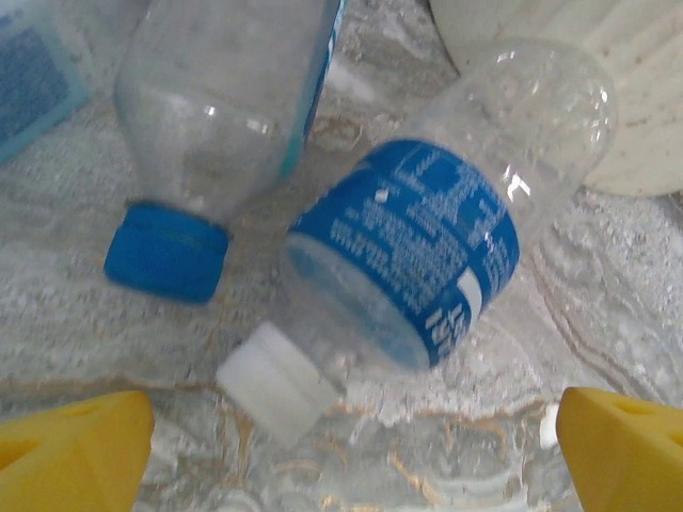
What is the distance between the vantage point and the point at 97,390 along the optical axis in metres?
0.134

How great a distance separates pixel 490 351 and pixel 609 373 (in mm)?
66

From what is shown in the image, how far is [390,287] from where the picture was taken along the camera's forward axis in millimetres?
104

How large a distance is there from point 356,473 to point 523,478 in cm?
7.3

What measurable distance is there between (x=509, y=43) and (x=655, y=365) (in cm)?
16.8

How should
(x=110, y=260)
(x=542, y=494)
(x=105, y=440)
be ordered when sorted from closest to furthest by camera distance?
(x=105, y=440) → (x=110, y=260) → (x=542, y=494)

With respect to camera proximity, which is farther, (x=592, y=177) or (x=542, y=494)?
(x=592, y=177)

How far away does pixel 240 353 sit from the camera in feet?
0.369

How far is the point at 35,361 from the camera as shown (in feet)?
0.428

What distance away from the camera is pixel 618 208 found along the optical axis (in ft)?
0.710

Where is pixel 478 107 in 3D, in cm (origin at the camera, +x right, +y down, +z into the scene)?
(4.4, -5.0, 13.9)

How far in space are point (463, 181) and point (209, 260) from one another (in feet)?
0.240

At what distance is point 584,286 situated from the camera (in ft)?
0.655

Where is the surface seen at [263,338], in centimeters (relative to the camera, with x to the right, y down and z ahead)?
(-2.2, 2.2, 11.2)

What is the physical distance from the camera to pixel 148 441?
0.092 metres

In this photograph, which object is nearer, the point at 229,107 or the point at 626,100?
the point at 229,107

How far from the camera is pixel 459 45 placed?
0.192m

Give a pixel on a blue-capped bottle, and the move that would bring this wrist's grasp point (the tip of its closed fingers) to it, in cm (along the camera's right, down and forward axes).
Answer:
(213, 117), offset (-3.7, -7.2, 1.9)

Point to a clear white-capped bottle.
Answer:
[416,256]
